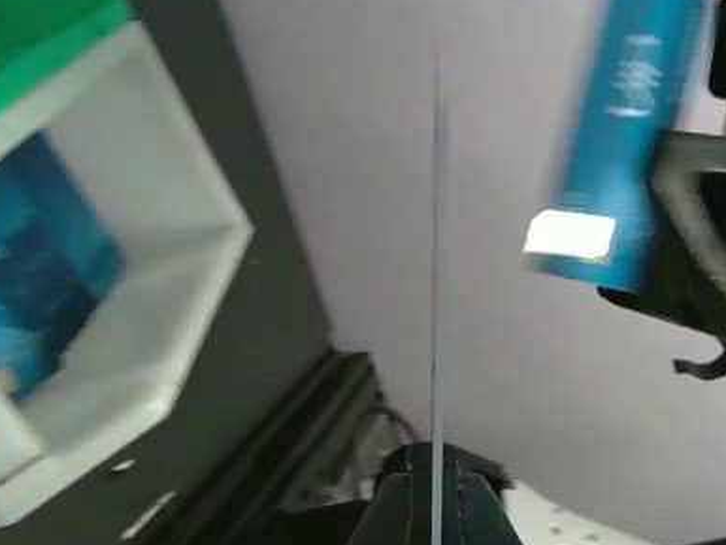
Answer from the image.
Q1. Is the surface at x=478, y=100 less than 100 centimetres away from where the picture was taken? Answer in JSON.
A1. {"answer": true}

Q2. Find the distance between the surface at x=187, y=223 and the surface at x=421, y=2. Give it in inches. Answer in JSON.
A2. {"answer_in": 15.9}

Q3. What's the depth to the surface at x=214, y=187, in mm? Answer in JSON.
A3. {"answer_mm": 382}

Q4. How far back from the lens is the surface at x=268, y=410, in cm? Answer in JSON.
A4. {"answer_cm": 54.7}

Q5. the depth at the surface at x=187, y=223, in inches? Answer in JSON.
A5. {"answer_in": 15.4}

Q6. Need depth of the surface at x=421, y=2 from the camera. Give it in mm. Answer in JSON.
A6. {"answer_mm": 691}

